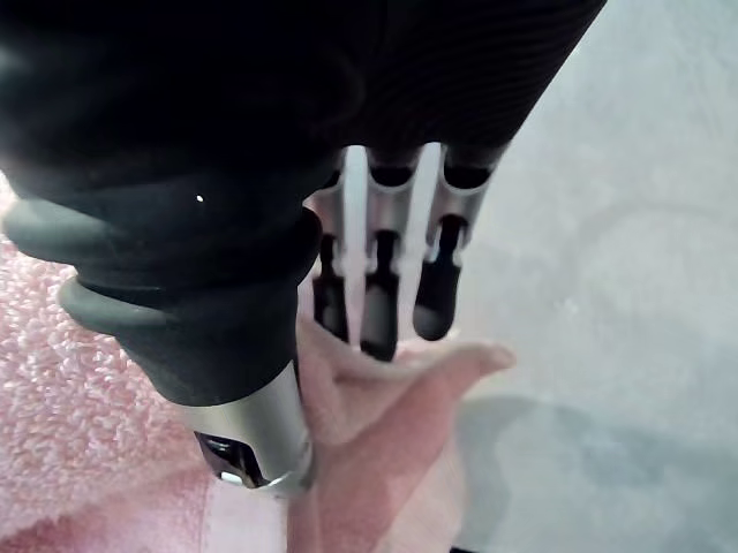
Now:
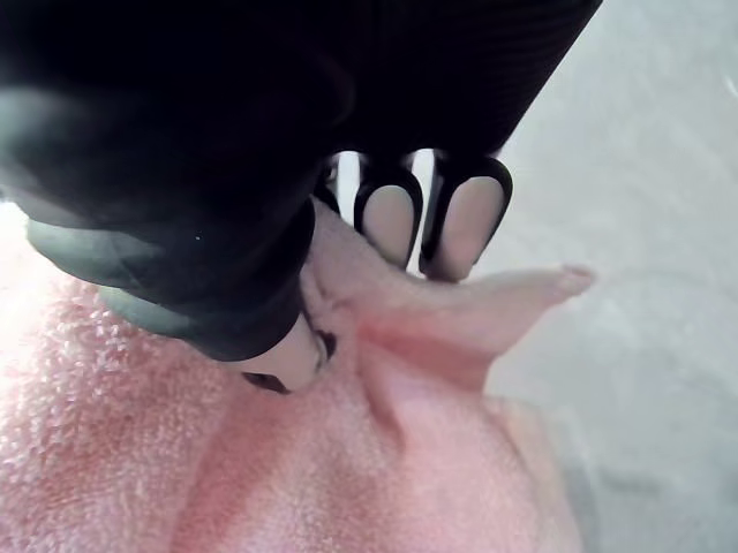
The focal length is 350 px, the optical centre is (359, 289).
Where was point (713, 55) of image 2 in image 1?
out of view
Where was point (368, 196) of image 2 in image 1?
moved
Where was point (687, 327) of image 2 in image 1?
out of view
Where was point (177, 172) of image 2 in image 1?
on the gripper
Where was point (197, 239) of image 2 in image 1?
on the gripper
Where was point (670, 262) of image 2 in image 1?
out of view
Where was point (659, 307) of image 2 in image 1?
out of view
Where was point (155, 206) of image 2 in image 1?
on the gripper
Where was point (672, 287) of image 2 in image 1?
out of view
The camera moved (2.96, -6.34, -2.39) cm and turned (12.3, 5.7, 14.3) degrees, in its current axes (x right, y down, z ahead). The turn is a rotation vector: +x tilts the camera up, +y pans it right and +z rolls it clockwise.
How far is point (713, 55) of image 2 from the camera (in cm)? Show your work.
In image 1: out of view, so can't triangulate
Depth by eye ~ 28.4 cm
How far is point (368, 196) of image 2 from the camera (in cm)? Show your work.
In image 1: it moved, so can't triangulate
Depth by eye ~ 9.2 cm
